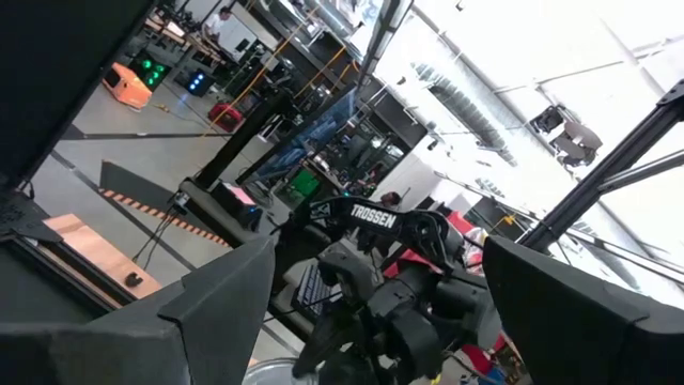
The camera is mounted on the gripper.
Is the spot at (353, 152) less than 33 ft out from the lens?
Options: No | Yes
Yes
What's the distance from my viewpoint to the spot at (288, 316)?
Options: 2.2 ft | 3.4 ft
3.4 ft
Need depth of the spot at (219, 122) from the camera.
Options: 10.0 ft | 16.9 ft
16.9 ft
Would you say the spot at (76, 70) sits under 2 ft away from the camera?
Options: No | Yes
No
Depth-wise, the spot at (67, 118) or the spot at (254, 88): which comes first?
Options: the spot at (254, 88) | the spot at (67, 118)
the spot at (67, 118)
